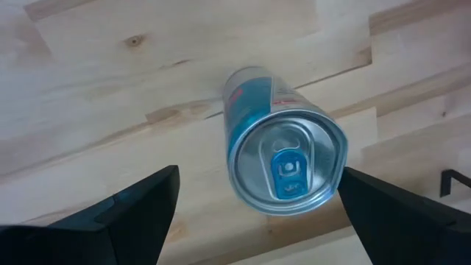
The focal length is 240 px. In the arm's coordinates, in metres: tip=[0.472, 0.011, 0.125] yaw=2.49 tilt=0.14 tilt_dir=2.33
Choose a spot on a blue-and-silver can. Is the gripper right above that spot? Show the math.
Blue-and-silver can: at (283, 159)
Where the gripper would land: (259, 176)
Gap right in the image ≈ 0.007 m
Gap up in the image ≈ 0.013 m
Image right, in the arm's axes = (cos(yaw), sin(yaw)) = (cos(2.49), sin(2.49)) = (-0.795, 0.606)
Image up, in the arm's axes = (-sin(yaw), cos(yaw)) = (-0.606, -0.795)
Move = gap right × image right + gap up × image up = 0.007 × (-0.795, 0.606) + 0.013 × (-0.606, -0.795) = (-0.013, -0.006) m
Goal = tip + move = (0.472, 0.011) + (-0.013, -0.006) = (0.459, 0.005) m
Length of the move = √((-0.013)² + (-0.006)²) = 0.014 m
Lined up (within 0.02 m)? 0.014 < 0.02, so yes
